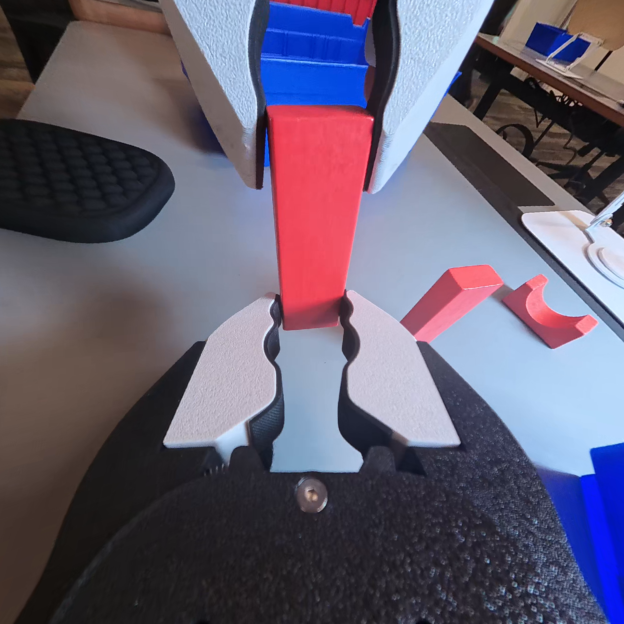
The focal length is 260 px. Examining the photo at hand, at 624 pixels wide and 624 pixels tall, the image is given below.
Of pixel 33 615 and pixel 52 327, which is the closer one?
pixel 33 615

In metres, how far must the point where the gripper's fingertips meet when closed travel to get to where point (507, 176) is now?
0.485

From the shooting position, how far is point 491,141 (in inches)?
20.12

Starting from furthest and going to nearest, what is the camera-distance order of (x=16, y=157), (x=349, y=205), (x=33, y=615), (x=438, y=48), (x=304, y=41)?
(x=304, y=41)
(x=16, y=157)
(x=349, y=205)
(x=438, y=48)
(x=33, y=615)

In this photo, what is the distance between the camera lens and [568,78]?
4.237ft

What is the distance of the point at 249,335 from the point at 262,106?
0.229 feet

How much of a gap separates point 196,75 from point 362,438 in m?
0.104

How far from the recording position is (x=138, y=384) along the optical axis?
162 mm

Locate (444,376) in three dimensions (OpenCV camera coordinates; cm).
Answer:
(4.0, 2.0, 8.0)

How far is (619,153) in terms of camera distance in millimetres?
1239

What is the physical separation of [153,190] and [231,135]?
0.208 meters

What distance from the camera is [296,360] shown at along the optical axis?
0.624 feet

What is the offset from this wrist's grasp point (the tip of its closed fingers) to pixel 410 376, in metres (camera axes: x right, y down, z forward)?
(0.030, 0.028, -0.064)

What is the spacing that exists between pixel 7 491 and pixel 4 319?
0.343ft

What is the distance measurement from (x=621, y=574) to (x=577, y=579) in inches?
6.55

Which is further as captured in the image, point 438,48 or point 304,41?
point 304,41

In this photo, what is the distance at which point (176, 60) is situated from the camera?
43.7 cm

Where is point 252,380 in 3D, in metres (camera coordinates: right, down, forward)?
(-0.018, 0.021, 0.079)

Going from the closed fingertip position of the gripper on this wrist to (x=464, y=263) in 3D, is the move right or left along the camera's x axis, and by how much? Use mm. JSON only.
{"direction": "right", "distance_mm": 168}

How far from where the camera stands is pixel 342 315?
5.00 inches

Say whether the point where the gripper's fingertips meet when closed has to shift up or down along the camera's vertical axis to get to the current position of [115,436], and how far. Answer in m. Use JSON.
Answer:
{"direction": "down", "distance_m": 0.039}

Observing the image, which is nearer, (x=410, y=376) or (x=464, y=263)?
(x=410, y=376)

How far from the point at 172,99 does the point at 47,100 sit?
138 millimetres

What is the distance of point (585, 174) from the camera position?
6.516 feet

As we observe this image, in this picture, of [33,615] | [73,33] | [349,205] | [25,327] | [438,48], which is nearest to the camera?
[33,615]

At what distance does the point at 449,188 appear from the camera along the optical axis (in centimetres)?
37.4

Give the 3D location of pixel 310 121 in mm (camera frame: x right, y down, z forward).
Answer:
(0, -50, 68)
